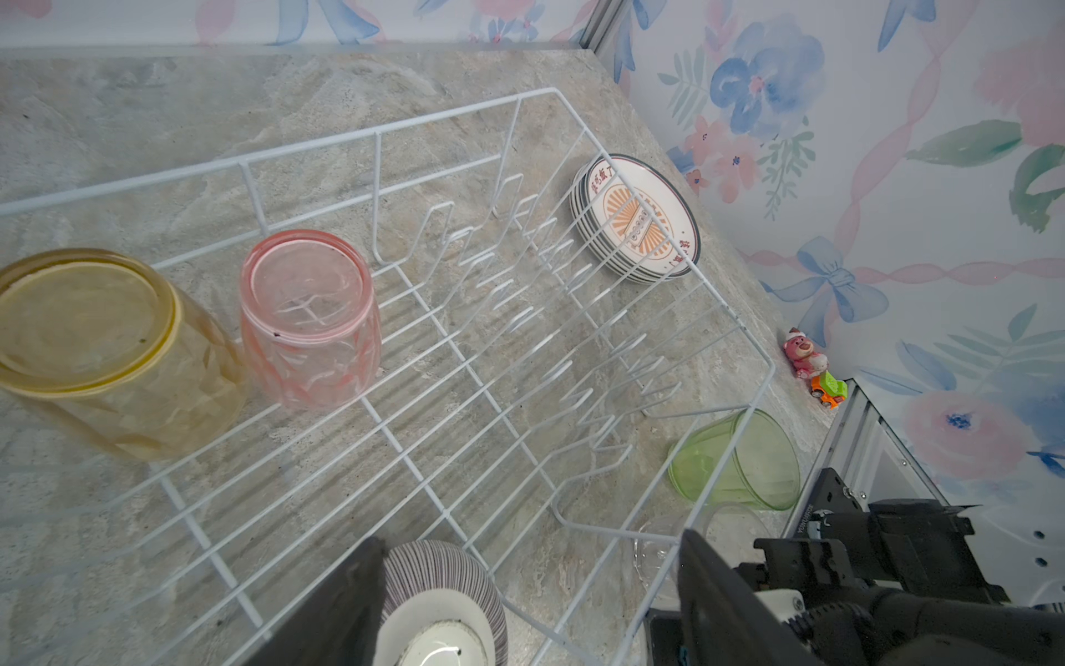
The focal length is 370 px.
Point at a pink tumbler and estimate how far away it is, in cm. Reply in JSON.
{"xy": [308, 303], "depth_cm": 19.6}
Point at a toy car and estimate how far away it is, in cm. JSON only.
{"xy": [826, 387], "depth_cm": 54.6}
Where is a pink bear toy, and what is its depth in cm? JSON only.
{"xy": [807, 359], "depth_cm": 54.6}
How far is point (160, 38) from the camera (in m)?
0.343
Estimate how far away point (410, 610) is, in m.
0.188
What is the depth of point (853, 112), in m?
0.501
